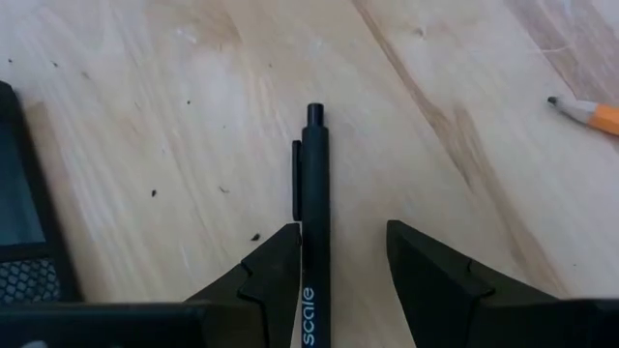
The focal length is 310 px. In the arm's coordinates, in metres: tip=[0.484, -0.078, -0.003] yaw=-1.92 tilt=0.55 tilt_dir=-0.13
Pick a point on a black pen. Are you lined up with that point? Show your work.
Black pen: at (315, 222)
Where the gripper would land: (340, 231)
Gap right in the image ≈ -0.007 m
Gap up in the image ≈ 0.003 m
Image right, in the arm's axes = (cos(yaw), sin(yaw)) = (cos(-1.92), sin(-1.92)) = (-0.342, -0.940)
Image up, in the arm's axes = (-sin(yaw), cos(yaw)) = (0.940, -0.342)
Move = gap right × image right + gap up × image up = -0.007 × (-0.342, -0.940) + 0.003 × (0.940, -0.342) = (0.005, 0.006) m
Goal = tip + move = (0.484, -0.078) + (0.005, 0.006) = (0.489, -0.072) m
Length of the move = √(0.005² + 0.006²) = 0.008 m
Lined up (within 0.02 m)? 0.008 < 0.02, so yes
